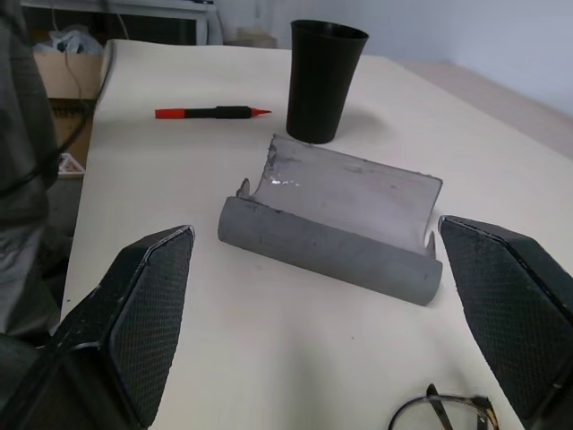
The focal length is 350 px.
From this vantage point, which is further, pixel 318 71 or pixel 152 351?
pixel 318 71

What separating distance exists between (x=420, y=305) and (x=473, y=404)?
66 mm

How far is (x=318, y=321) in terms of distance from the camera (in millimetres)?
216

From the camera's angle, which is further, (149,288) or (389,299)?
(389,299)

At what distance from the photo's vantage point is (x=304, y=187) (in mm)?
314

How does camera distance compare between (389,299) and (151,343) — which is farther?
(389,299)

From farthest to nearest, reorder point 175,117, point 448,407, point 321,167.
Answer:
point 175,117
point 321,167
point 448,407

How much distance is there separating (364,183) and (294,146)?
0.068 metres

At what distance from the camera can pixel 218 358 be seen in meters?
0.186

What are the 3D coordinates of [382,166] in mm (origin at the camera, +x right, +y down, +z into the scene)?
(82, -39, 292)

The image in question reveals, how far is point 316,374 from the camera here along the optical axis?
0.617 feet

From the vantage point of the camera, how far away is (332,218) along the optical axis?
30.1cm

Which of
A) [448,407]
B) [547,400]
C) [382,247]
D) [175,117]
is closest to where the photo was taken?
[547,400]

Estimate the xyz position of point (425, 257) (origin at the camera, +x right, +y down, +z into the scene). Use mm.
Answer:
(94, 29, 233)

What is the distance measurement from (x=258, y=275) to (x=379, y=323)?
0.083 metres

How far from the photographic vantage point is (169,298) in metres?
0.081

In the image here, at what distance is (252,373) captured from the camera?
7.19 inches

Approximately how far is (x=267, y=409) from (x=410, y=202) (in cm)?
20.3

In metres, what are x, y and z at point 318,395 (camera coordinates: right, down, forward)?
(0.018, 0.092, 0.179)

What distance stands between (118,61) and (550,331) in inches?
24.80

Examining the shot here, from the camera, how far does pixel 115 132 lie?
1.221ft

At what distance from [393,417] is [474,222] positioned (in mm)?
132

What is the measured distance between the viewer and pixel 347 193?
307 mm
